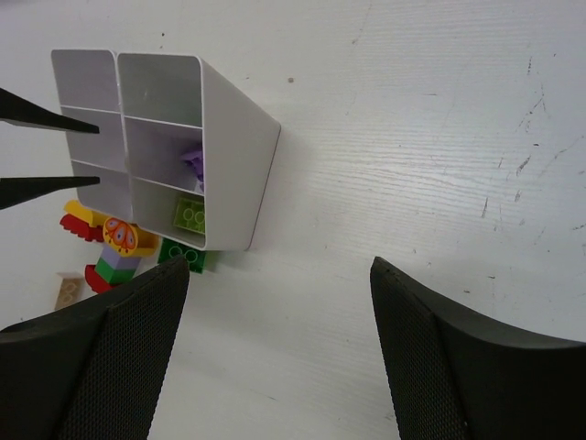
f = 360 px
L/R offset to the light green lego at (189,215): 10.8 centimetres left
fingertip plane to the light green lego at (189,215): 17.3 centimetres
